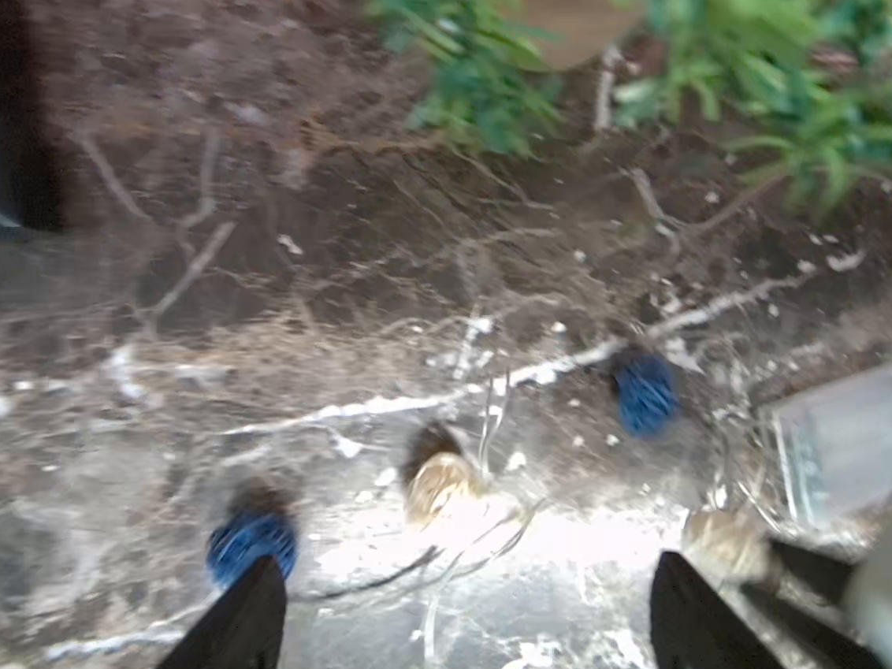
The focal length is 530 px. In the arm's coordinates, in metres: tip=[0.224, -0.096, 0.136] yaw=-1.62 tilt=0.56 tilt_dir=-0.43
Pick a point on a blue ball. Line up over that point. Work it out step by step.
Blue ball: pixel (246, 538)
Where the gripper would land: (396, 427)
Gap right in the image ≈ -0.056 m
Gap up in the image ≈ -0.035 m
Image right, in the arm's axes = (cos(yaw), sin(yaw)) = (cos(-1.62), sin(-1.62)) = (-0.049, -0.999)
Image up, in the arm's axes = (-sin(yaw), cos(yaw)) = (0.999, -0.049)
Move = gap right × image right + gap up × image up = -0.056 × (-0.049, -0.999) + (-0.035) × (0.999, -0.049) = (-0.032, 0.058) m
Target = tip + move = (0.224, -0.096) + (-0.032, 0.058) = (0.192, -0.038) m
Length of the move = √((-0.032)² + 0.058²) = 0.066 m
Already lined up (within 0.02 m)? 0.066 ≥ 0.02, so no
